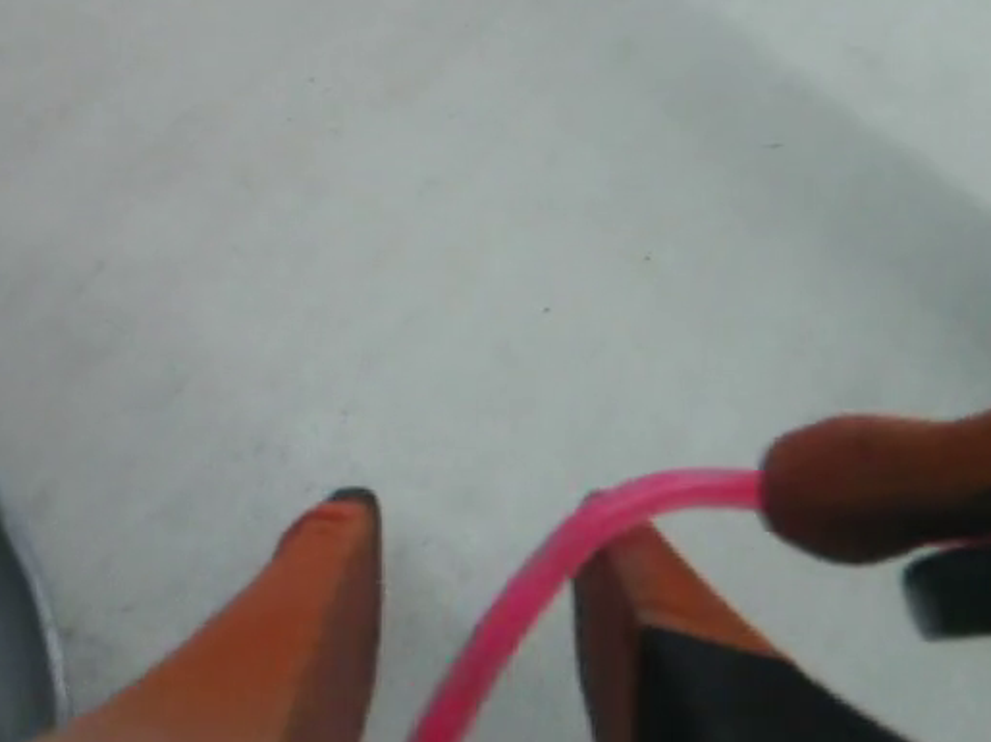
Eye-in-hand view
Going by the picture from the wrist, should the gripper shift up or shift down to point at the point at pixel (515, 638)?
down
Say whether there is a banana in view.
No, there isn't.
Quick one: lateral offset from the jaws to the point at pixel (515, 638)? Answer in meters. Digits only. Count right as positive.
0.010
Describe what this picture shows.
A bendy pink cord or tube curves in front of orange and black gripper fingers, above a pale grey surface, with a rounded brownish-orange object at the right.
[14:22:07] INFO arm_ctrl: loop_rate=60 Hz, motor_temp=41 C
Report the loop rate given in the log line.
60 Hz
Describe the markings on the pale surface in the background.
It is mostly plain, with a few tiny dark specks scattered over it.
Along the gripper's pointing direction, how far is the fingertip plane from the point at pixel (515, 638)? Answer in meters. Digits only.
0.115
